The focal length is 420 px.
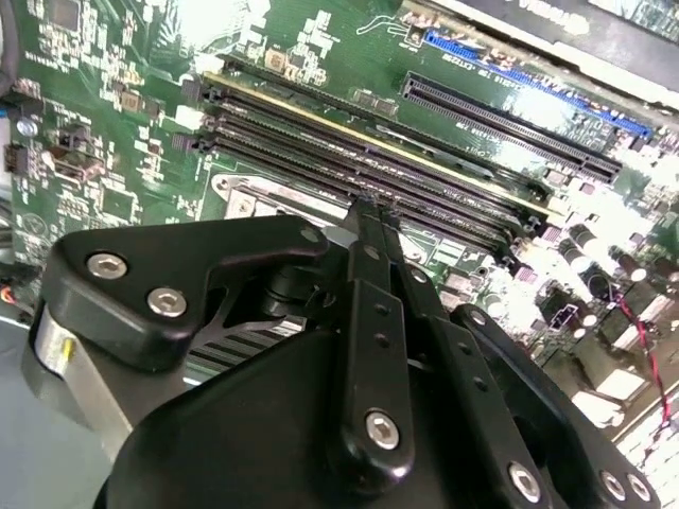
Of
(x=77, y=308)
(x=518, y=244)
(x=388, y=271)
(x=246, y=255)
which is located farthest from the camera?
(x=518, y=244)

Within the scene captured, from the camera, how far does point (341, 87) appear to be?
16.4 centimetres

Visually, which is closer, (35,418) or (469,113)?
(469,113)

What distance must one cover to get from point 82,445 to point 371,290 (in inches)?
6.95

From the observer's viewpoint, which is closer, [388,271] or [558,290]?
[388,271]

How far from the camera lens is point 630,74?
3.61 inches

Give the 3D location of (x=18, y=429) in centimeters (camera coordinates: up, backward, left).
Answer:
(-8.0, -18.7, 14.4)

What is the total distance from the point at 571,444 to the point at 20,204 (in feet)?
0.793

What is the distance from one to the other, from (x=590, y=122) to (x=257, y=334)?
179 millimetres

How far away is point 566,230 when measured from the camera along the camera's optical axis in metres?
0.185

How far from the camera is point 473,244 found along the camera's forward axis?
186 millimetres

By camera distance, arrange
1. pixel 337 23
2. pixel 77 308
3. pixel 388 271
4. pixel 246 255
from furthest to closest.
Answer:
pixel 337 23 > pixel 388 271 > pixel 246 255 > pixel 77 308

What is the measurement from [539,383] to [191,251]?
0.085 m

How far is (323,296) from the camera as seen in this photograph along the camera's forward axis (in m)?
0.109

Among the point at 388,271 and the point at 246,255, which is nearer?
the point at 246,255

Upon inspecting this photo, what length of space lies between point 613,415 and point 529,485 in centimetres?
16.8

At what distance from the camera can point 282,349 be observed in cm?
7.8

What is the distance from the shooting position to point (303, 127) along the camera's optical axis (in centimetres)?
16.8

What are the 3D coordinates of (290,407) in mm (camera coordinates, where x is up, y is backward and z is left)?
(-25, -68, 8)

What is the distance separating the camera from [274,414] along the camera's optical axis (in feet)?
0.214

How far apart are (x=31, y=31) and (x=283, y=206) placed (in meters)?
0.120

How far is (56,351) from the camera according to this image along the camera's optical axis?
74 millimetres

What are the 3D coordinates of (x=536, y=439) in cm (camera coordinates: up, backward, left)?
(-4.2, -9.4, -4.5)
